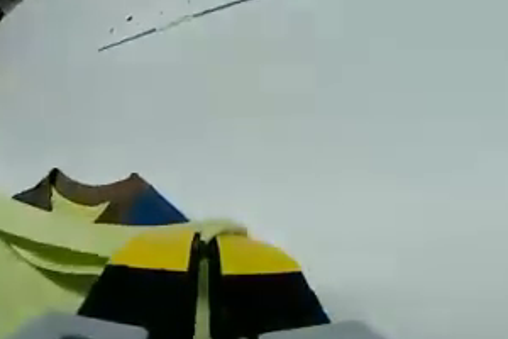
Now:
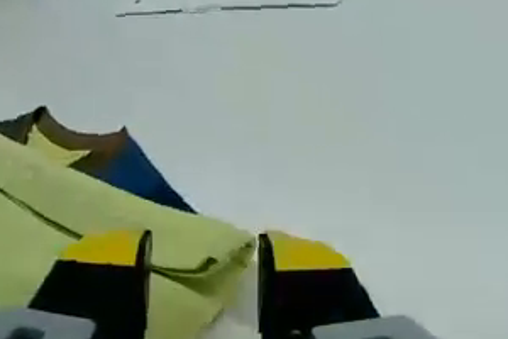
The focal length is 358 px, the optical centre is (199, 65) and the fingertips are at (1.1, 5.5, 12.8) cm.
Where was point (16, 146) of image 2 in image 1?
[43, 213]
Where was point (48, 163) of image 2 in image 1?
[76, 223]
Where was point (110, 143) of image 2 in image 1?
[126, 190]
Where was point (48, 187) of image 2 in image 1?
[84, 245]
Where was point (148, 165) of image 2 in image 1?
[167, 205]
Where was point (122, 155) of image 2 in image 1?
[141, 200]
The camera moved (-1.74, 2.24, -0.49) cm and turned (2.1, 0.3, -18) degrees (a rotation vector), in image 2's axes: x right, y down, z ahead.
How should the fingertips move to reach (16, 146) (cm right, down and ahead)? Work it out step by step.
Same point in image 1: (43, 213)
Lens distortion: too large to triangulate
Estimated depth ~ 26.8 cm
Right of the camera ~ -15.5 cm
Down from the camera ~ 6.8 cm
Offset = (right, down, depth) - fingertips = (-15.5, 6.8, 26.8) - (1.1, 5.5, 12.8) = (-16.6, 1.3, 14.0) cm
Would closing now pinch that exact spot? no
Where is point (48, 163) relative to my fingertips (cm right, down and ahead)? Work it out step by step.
Same point in image 1: (76, 223)
Lens distortion: too large to triangulate
Estimated depth ~ 23.3 cm
Right of the camera ~ -10.8 cm
Down from the camera ~ 7.0 cm
Offset = (right, down, depth) - fingertips = (-10.8, 7.0, 23.3) - (1.1, 5.5, 12.8) = (-11.9, 1.5, 10.5) cm
Would closing now pinch that exact spot? no
